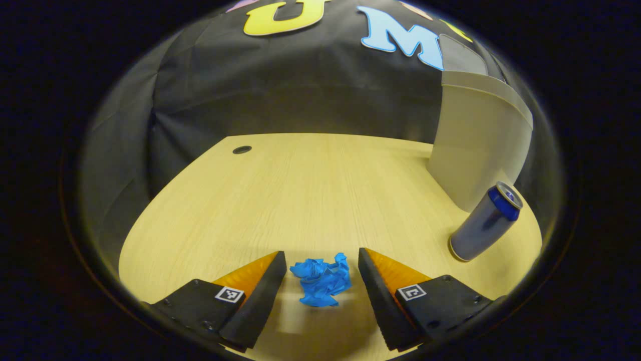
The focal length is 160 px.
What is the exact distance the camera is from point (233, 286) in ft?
0.24

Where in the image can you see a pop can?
[485,223]

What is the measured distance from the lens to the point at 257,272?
10.0 centimetres

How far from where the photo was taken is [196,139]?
542 millimetres

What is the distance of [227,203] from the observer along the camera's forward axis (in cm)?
24.0

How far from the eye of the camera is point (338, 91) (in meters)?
0.45

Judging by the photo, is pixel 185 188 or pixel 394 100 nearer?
pixel 185 188

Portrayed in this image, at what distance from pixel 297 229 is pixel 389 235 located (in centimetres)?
12.9

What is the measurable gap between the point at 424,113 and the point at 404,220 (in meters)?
0.52

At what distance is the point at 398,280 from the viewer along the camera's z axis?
82 mm

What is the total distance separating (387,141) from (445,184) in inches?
12.08

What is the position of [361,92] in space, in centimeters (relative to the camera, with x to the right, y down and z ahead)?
(13.6, -35.4, 44.4)

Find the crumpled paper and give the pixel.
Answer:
(323, 278)

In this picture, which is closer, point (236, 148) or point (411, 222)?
point (411, 222)

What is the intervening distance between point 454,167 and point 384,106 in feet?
1.17

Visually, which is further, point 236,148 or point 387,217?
point 236,148

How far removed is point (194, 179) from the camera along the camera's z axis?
29.6 cm

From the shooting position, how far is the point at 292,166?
1.162 feet

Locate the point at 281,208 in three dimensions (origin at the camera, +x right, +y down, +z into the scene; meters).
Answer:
(-0.061, 0.041, 0.241)
